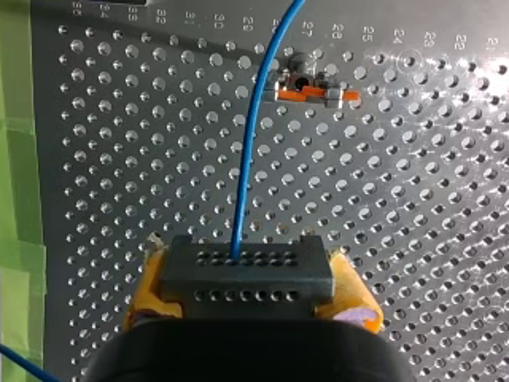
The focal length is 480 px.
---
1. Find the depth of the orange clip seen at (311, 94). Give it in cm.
18
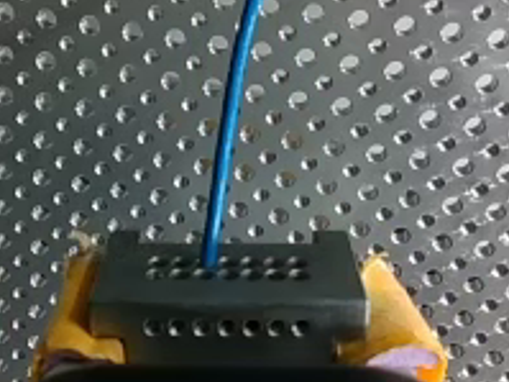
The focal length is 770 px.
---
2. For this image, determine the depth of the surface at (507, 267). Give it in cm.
38
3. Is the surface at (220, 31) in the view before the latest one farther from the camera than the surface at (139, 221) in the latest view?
No.
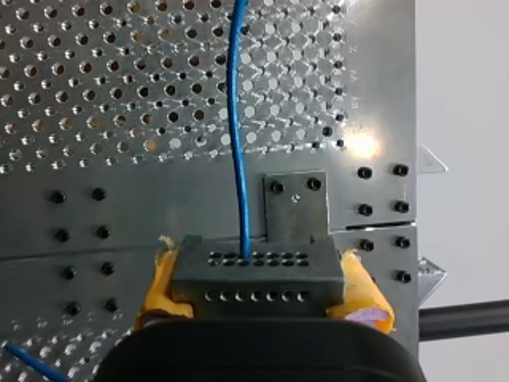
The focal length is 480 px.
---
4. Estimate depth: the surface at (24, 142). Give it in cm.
36
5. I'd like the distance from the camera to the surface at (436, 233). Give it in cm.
43
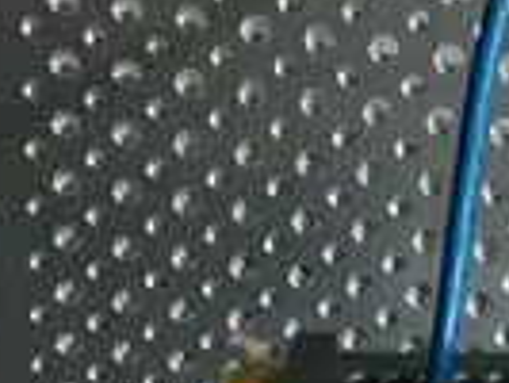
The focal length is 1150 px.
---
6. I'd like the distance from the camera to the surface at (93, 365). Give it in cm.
42
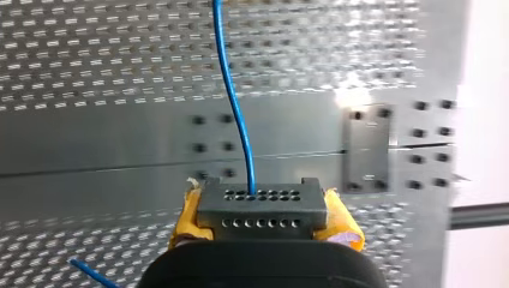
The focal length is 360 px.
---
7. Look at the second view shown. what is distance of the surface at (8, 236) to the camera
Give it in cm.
40
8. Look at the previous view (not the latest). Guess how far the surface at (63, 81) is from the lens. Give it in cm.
38
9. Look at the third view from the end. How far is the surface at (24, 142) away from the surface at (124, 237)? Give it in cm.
10
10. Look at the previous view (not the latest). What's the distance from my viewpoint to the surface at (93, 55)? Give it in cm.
38
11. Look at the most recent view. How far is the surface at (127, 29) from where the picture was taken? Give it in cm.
36
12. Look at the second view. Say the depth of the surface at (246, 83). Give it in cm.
35
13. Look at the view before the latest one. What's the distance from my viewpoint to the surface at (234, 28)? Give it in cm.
36
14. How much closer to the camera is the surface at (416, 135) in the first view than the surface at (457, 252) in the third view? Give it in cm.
9
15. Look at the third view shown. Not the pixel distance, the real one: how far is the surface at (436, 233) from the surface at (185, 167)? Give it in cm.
23
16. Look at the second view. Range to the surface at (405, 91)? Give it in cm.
35
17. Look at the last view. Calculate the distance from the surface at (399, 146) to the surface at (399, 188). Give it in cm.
5
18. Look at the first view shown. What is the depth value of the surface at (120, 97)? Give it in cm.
35
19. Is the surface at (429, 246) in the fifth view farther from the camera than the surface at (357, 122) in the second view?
Yes.
